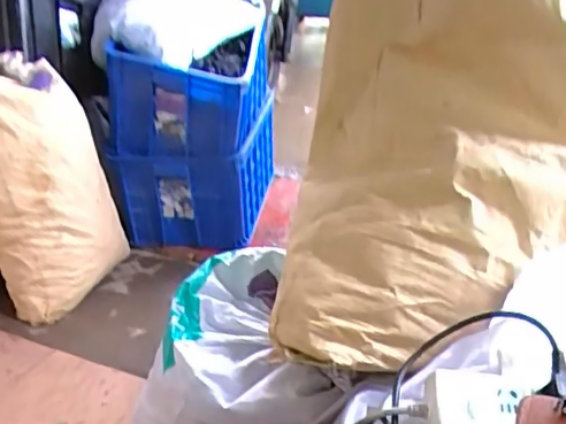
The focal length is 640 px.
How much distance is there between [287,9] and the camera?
8.657 ft

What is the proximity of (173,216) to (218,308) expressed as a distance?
42.77 inches

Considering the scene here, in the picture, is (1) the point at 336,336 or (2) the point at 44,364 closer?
(1) the point at 336,336

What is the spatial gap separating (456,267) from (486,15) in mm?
265

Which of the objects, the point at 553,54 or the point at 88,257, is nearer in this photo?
the point at 553,54

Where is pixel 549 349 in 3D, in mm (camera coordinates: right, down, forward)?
(246, 128, 598)

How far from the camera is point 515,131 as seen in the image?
758 millimetres

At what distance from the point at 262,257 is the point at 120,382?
0.664 metres

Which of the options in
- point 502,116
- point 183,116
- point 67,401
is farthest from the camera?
point 183,116

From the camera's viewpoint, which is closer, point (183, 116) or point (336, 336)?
point (336, 336)

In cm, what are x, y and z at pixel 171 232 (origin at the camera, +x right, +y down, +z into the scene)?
(-32.7, 6.1, 186.9)

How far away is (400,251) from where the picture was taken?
2.282 feet

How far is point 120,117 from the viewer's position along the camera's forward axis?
5.825ft

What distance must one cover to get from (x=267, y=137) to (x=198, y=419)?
1.343m

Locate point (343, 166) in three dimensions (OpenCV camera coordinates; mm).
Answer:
(84, -64, 914)

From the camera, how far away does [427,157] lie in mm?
711

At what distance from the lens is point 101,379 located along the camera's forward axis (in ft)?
4.488

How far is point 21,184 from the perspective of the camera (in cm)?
148.8

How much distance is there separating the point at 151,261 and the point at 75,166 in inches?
16.91

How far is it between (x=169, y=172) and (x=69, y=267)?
426 millimetres

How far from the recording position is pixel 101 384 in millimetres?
1351

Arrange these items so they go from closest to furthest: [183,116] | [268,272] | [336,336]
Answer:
1. [336,336]
2. [268,272]
3. [183,116]

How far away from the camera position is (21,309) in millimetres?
1544
